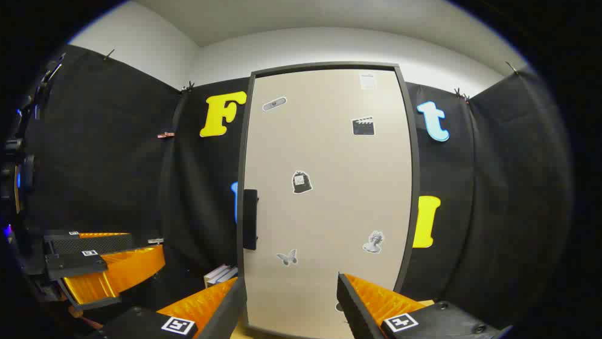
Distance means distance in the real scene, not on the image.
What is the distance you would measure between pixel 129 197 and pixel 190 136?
0.53 metres

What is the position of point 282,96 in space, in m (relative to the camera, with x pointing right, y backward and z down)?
(-0.039, -0.421, -0.192)

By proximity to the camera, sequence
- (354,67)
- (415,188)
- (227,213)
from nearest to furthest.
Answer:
1. (415,188)
2. (354,67)
3. (227,213)

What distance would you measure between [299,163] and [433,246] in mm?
1002

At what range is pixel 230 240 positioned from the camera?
85.8 centimetres

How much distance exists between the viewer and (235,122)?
0.97m

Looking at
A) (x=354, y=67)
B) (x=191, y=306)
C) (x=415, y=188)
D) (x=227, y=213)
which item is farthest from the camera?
(x=227, y=213)

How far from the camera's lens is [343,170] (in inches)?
14.18

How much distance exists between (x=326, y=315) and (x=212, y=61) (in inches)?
69.47

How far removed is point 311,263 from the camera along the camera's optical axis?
0.35m

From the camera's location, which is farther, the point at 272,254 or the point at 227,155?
the point at 227,155

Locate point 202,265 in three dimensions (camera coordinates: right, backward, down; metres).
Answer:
(-0.545, -0.846, 0.593)

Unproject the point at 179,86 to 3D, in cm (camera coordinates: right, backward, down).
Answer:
(-87.6, -110.7, -73.3)

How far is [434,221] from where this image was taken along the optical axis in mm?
852

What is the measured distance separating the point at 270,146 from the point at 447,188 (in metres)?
1.02

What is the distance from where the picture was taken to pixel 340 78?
1.285 feet

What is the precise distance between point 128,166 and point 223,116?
0.60 metres

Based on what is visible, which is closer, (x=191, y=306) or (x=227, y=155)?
(x=191, y=306)

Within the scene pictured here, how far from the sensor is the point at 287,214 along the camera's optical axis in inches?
14.69

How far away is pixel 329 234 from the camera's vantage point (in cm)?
34.7

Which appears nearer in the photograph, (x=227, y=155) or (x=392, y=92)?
(x=392, y=92)

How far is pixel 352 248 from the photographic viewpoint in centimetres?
33.1

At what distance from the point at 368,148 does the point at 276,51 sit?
1.28 meters
